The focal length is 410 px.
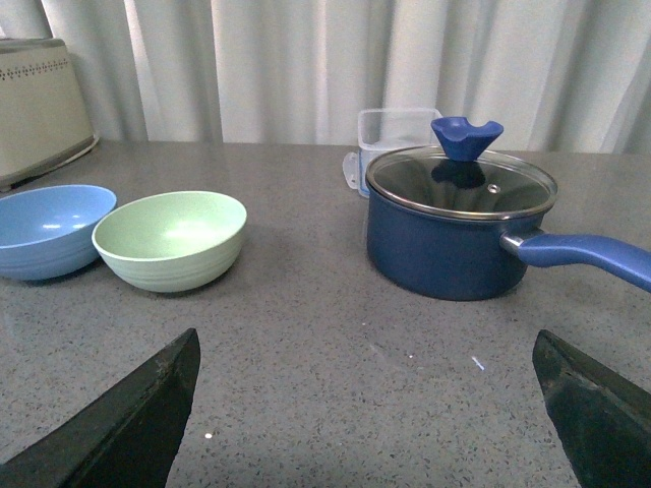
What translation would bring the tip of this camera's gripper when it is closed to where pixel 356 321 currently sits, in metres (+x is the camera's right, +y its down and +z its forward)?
(0.018, 0.039, 0.240)

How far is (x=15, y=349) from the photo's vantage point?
1.023 ft

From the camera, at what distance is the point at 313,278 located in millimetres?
394

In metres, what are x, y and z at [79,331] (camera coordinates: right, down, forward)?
(-0.201, 0.068, 0.328)

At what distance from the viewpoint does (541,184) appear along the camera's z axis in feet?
1.18

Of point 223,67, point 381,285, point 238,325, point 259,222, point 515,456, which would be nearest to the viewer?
point 515,456

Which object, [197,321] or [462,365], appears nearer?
[462,365]

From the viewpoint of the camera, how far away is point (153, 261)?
0.32 meters

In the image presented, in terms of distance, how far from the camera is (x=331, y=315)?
347mm

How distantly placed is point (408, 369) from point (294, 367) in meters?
0.08

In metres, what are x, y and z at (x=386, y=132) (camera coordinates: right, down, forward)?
(0.109, -0.212, 0.735)

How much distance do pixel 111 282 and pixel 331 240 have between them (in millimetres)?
227

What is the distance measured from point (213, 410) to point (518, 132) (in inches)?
27.92

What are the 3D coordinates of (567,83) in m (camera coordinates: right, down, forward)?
(0.428, -0.293, 0.712)

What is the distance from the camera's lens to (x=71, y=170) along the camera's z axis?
648 mm

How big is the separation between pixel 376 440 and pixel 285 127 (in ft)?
2.10

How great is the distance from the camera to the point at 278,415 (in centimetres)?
26.2

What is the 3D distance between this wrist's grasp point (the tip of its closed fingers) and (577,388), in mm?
48

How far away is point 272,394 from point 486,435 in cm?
14.0

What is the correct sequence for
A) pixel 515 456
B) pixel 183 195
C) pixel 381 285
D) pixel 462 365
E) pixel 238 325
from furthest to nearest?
pixel 183 195 > pixel 381 285 > pixel 238 325 > pixel 462 365 > pixel 515 456

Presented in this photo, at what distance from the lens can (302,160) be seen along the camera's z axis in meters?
0.69

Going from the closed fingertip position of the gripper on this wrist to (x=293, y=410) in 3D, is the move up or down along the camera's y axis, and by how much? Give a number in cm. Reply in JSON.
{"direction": "down", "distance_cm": 8.4}

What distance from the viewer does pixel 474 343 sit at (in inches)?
12.56

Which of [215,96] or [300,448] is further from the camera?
[215,96]

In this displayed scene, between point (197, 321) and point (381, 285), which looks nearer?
point (197, 321)

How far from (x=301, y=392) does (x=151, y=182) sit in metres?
0.46

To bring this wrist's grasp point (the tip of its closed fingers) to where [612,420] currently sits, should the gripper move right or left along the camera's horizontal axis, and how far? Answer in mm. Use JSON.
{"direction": "right", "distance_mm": 46}
